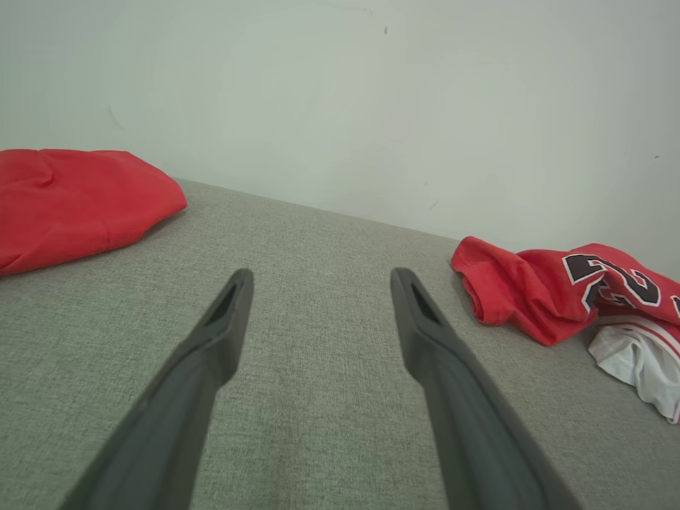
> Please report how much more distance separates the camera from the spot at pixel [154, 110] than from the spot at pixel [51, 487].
I'd say 37.4 cm.
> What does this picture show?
Two dark gripper fingers reach over a grey fabric-covered surface with red fabric at the left, and a red item with black-and-white lettering or numbers beside some white fabric at the right, all in front of a pale wall.
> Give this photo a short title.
Gripper over a grey fabric surface
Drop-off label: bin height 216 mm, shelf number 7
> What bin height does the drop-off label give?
The label gives a bin height of 216 mm.
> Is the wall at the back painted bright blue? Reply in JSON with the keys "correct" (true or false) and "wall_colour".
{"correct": false, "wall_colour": "pale off-white"}
